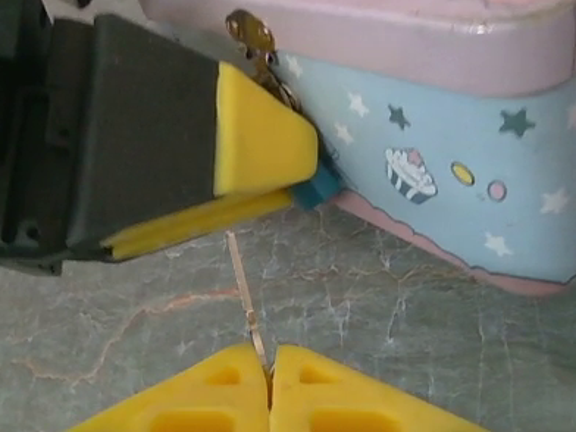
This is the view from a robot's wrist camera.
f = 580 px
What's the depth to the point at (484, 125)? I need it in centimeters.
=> Approximately 11.8 cm
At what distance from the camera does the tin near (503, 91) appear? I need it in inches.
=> Approximately 4.2 in
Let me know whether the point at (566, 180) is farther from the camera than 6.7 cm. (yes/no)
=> Yes
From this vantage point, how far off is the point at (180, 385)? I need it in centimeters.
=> Approximately 8.0 cm
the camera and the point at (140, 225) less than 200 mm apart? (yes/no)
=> Yes
